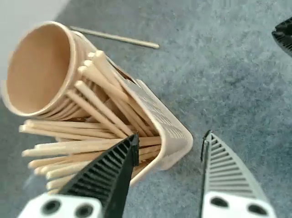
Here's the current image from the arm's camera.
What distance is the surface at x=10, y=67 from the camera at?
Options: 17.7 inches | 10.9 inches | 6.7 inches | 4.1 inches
6.7 inches
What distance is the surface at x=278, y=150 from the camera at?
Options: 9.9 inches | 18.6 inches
9.9 inches
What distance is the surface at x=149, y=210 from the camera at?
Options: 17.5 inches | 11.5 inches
11.5 inches
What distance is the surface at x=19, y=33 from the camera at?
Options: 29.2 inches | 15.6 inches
15.6 inches
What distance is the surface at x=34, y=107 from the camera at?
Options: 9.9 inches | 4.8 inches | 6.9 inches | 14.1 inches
6.9 inches
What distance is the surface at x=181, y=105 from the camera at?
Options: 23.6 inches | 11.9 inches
11.9 inches
